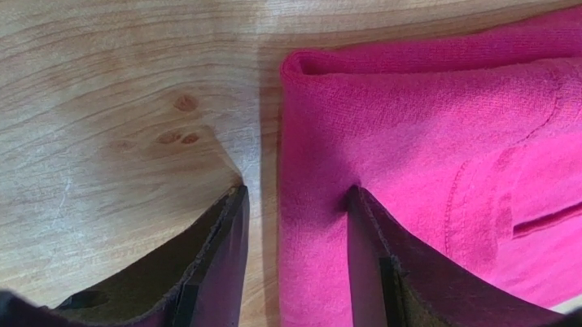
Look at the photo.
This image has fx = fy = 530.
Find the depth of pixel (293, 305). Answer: The camera is 19.3 cm from pixel (293, 305).
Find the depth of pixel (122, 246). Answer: The camera is 15.0 cm from pixel (122, 246).
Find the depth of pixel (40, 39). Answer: The camera is 9.7 cm from pixel (40, 39).
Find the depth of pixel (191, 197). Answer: The camera is 14.6 cm from pixel (191, 197).
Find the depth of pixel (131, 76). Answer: The camera is 11.0 cm from pixel (131, 76).
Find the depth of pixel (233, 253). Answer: The camera is 11.2 cm from pixel (233, 253).
